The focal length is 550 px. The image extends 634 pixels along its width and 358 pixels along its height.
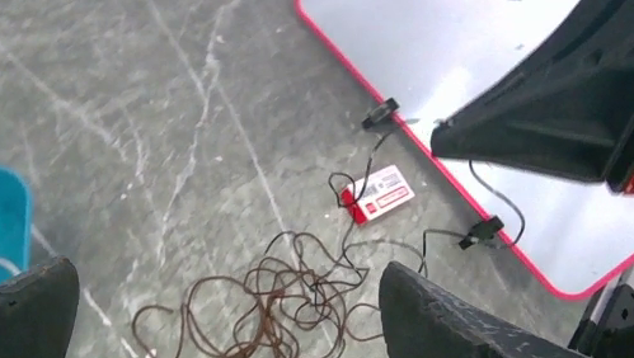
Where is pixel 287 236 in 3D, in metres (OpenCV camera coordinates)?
(-0.026, 0.049, 0.461)

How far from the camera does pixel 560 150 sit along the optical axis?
0.28m

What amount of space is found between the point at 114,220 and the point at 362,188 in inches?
8.86

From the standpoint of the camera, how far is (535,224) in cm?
53.4

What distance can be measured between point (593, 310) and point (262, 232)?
15.18 inches

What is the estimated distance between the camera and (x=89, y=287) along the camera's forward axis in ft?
1.17

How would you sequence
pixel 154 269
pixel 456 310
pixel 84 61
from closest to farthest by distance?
pixel 456 310
pixel 154 269
pixel 84 61

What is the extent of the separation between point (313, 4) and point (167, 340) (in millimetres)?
395

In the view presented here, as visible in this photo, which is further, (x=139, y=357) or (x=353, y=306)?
(x=353, y=306)

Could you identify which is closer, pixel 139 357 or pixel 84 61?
pixel 139 357

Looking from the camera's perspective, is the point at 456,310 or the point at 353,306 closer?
the point at 456,310

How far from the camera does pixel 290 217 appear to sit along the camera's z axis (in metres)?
0.47

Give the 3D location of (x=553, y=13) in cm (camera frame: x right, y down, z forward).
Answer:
(22.9, -16.2, 57.7)

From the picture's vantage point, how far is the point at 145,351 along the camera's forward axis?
354mm

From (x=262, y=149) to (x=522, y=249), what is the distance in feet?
0.85

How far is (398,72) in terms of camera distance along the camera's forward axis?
57.8 centimetres

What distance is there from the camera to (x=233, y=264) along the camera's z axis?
1.382 feet

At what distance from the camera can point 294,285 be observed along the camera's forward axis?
0.44 metres

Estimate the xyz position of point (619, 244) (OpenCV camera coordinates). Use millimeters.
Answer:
(269, 60, 524)

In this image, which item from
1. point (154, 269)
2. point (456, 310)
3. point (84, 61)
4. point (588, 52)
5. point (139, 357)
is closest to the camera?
point (456, 310)

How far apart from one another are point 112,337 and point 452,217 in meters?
0.36

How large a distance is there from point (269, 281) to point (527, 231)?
0.838 feet

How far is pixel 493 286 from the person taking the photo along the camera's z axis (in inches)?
21.78
